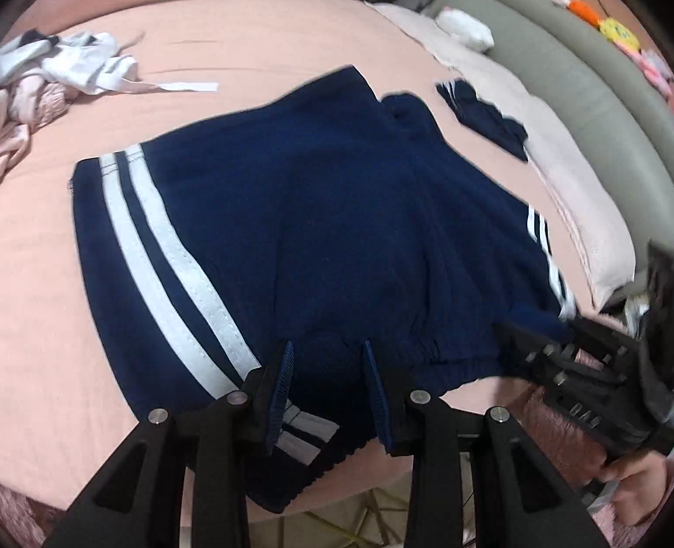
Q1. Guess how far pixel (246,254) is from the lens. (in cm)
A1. about 12.9 cm

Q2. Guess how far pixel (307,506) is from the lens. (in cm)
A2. about 9.3 cm

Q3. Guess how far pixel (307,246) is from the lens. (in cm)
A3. about 14.2 cm

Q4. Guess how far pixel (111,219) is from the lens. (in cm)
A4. about 11.0 cm

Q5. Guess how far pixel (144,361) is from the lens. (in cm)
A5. about 9.4 cm

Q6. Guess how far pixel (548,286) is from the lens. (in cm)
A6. about 20.5 cm

